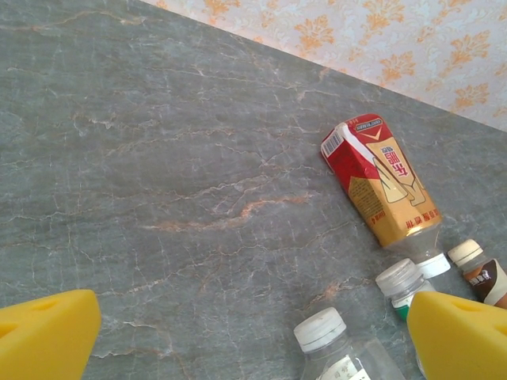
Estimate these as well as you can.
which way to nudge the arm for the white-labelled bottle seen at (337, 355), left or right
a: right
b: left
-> a
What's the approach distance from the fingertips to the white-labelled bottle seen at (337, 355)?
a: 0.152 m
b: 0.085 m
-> b
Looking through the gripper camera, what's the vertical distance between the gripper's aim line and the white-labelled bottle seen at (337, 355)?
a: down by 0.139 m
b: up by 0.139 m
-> a
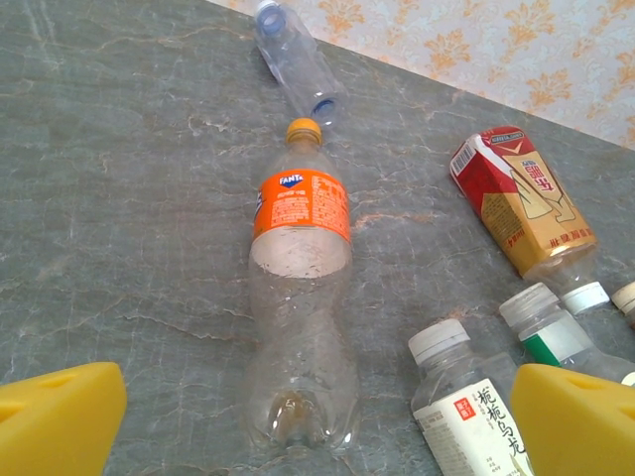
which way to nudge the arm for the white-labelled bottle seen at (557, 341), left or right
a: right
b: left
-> a
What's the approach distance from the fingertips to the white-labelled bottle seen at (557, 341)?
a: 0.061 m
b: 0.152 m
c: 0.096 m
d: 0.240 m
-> b
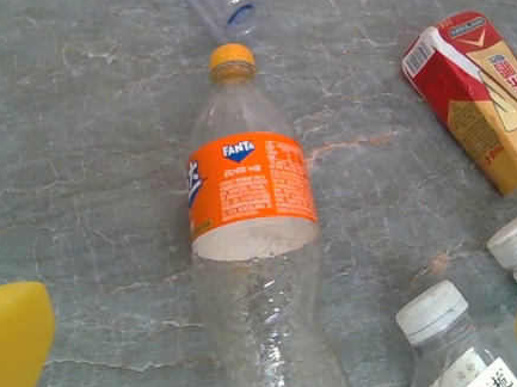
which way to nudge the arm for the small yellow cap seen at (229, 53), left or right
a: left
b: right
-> a
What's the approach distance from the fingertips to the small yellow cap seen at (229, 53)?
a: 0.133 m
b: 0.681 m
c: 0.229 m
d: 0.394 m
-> c
